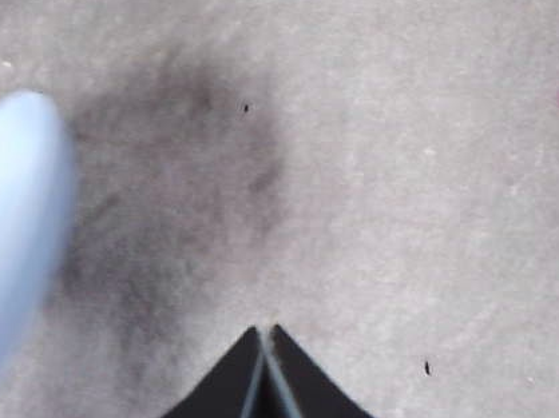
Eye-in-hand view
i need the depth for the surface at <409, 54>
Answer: 30.0 cm
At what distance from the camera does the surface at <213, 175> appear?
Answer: 33.7 cm
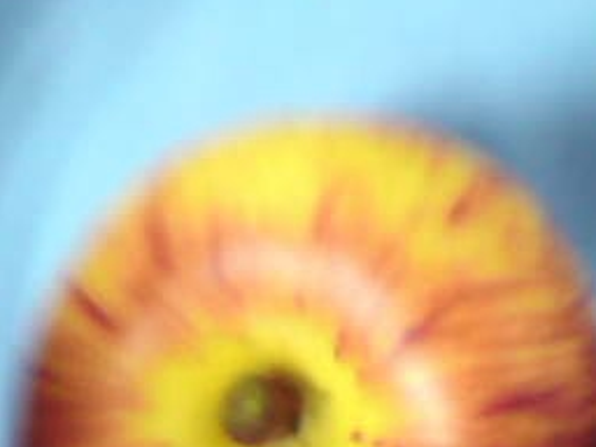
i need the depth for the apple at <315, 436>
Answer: 11.2 cm
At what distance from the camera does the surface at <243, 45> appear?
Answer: 18.1 cm
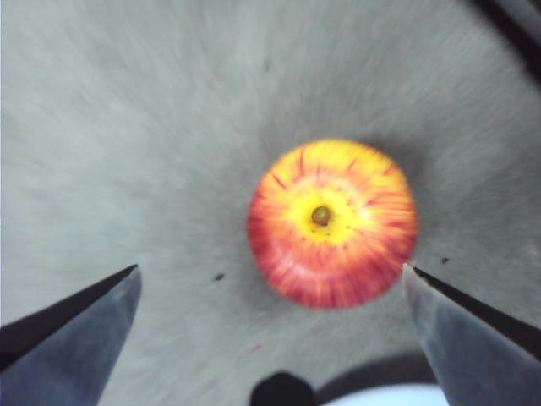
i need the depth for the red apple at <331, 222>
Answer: 14.3 cm
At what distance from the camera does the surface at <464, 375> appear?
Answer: 10.0 cm
